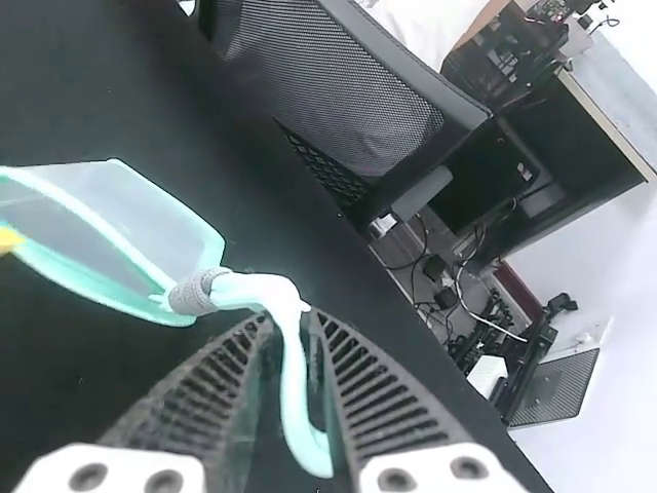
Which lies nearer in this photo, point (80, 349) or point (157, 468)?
point (157, 468)

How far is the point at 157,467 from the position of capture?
0.237ft

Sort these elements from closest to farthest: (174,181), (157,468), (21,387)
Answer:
1. (157,468)
2. (21,387)
3. (174,181)

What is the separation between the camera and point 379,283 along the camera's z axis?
0.489 m

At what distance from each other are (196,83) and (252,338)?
17.01 inches

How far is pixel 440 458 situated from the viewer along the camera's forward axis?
76 millimetres

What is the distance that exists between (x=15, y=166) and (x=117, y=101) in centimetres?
10.9

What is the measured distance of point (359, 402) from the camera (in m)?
0.094

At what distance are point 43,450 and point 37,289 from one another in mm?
110

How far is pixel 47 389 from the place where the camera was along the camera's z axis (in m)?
0.313

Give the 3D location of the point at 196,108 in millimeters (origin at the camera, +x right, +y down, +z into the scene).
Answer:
(-148, -140, 469)

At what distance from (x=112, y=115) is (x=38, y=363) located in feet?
0.733

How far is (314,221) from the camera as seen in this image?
482 millimetres

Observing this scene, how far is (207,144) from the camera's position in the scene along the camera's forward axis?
0.457 m

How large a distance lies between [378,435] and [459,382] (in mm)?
430

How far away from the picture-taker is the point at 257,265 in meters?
0.428

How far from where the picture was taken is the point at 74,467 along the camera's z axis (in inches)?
2.81

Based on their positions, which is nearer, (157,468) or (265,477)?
(157,468)

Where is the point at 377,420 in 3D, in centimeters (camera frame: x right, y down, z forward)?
(0.7, 3.3, 8.9)

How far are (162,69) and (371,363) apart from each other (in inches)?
18.00

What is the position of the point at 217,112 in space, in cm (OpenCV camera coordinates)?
(-13.0, -13.9, 47.9)

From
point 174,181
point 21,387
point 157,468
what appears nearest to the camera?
point 157,468

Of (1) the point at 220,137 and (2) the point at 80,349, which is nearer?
(2) the point at 80,349
